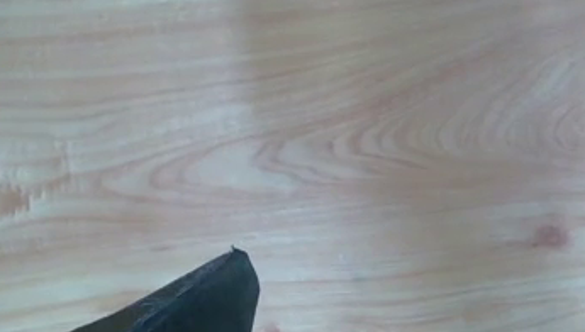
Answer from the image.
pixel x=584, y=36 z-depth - 29.6 cm
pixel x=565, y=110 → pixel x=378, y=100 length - 8.2 cm
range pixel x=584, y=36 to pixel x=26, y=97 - 22.7 cm
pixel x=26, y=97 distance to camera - 31.8 cm
